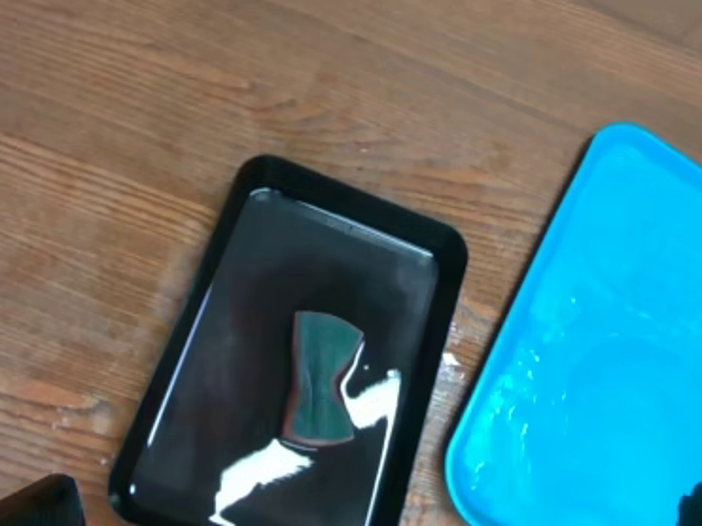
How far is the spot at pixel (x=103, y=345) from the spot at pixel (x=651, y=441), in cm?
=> 44.0 centimeters.
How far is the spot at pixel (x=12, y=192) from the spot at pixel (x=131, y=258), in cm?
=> 9.6 centimeters.
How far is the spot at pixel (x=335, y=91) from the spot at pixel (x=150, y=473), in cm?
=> 34.1 centimeters.
